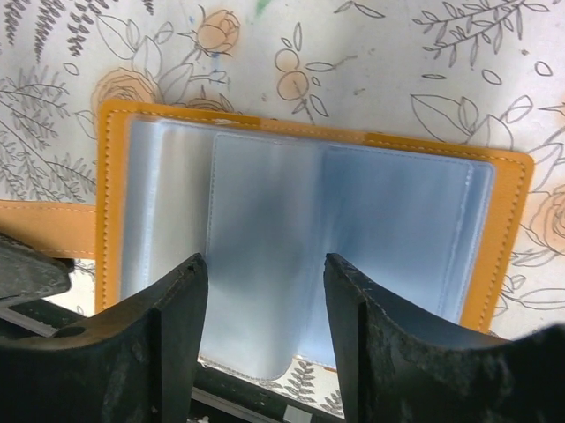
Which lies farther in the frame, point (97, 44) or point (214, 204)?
point (97, 44)

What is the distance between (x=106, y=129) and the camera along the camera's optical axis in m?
0.130

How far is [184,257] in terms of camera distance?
14.4cm

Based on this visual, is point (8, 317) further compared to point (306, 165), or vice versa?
point (8, 317)

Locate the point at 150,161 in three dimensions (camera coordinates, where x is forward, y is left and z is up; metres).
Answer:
(0.135, 0.047, 0.018)

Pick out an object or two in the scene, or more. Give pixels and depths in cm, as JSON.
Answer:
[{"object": "light-blue card", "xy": [261, 202], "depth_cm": 13.8}, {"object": "card holder", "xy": [110, 177], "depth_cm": 13.3}]

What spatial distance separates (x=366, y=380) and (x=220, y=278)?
0.075 metres

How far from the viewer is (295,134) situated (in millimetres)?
153

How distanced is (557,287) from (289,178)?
107mm

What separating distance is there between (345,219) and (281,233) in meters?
0.026

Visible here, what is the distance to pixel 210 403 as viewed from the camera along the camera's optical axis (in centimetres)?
19.7

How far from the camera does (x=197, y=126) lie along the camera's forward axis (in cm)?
13.6

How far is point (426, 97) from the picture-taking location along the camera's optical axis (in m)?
0.142

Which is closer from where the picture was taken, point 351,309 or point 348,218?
point 351,309

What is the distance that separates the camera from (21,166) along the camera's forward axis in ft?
0.644

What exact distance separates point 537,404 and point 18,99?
0.233 meters

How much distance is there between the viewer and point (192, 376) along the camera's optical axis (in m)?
0.117

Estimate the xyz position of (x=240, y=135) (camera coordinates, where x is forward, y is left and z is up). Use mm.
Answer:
(136, 15, 27)
